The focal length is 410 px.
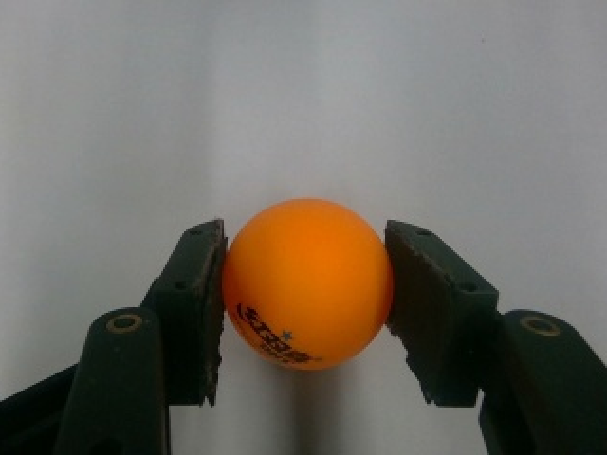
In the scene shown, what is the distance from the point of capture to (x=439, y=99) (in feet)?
0.49

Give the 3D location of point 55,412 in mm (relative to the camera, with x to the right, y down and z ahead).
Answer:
(-38, 29, 60)

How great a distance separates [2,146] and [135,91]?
0.05 metres

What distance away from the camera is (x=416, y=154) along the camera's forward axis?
5.74 inches

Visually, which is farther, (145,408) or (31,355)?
(31,355)

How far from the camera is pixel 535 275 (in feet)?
0.46

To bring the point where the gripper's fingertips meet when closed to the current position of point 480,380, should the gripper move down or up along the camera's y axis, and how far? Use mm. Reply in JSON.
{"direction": "down", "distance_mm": 20}

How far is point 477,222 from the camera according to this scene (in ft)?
0.47

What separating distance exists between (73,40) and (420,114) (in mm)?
133

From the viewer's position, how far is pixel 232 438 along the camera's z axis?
0.417ft

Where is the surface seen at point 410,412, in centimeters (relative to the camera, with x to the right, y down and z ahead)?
(3.3, 5.8, 13.1)

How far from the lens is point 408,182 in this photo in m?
0.14

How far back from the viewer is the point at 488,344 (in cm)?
7.4

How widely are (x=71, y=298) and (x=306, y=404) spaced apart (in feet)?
0.28

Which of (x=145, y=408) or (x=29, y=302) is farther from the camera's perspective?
(x=29, y=302)

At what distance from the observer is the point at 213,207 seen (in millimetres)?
140

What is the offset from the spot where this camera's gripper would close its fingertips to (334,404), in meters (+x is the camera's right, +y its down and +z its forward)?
(0.010, 0.048, 0.016)

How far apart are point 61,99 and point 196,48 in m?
0.05

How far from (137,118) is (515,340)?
0.14 meters

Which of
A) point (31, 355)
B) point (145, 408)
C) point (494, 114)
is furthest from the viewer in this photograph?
point (494, 114)

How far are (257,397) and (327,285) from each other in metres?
0.07

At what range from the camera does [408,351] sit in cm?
8.8

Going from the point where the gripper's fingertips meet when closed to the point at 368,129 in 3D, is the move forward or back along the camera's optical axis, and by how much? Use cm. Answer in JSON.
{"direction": "forward", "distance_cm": 3.3}

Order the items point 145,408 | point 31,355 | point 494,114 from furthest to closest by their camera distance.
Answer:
point 494,114 > point 31,355 > point 145,408

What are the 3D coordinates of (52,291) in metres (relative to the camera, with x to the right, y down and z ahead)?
(-0.086, 0.022, 0.133)

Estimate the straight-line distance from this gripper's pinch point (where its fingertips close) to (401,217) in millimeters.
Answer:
44

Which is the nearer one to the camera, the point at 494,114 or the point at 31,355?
the point at 31,355
